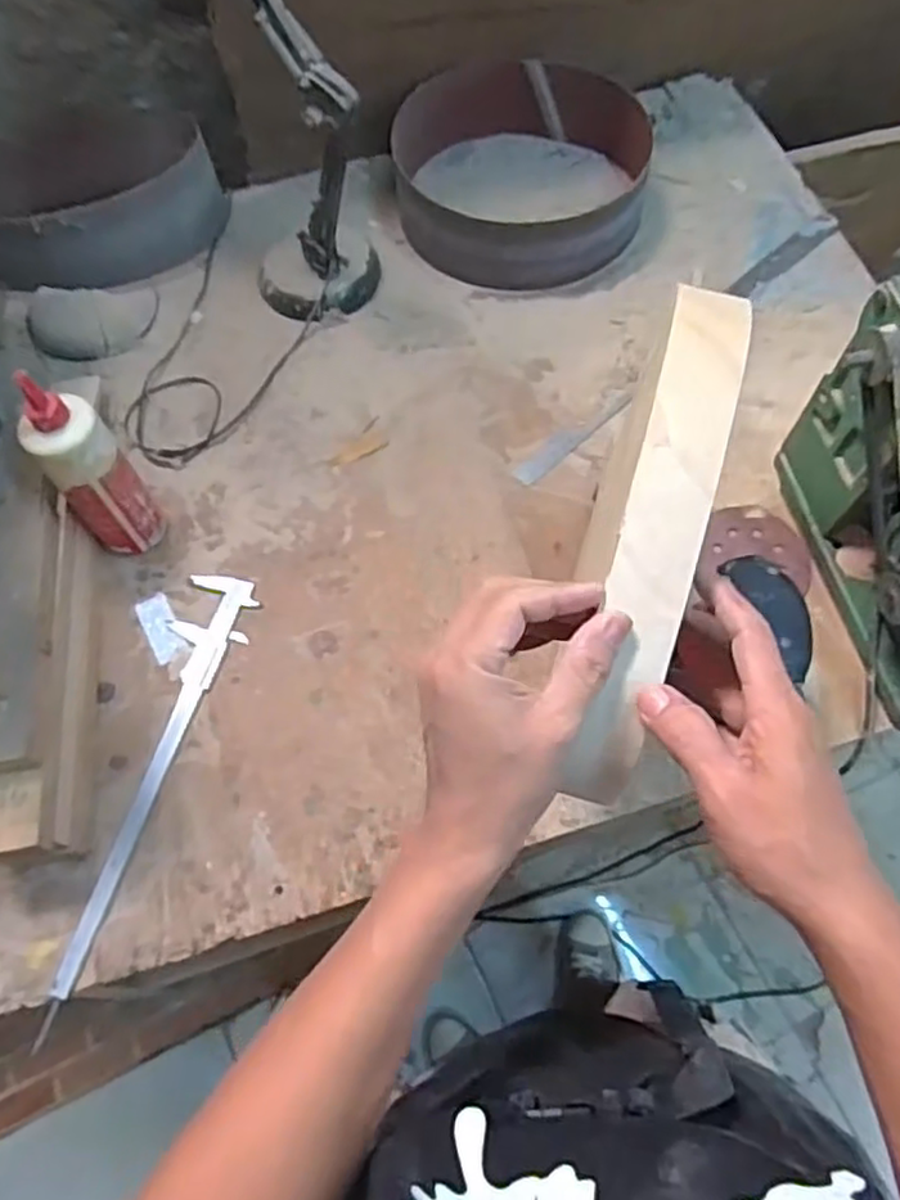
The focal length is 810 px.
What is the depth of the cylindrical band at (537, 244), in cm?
96.5
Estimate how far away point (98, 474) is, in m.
0.719
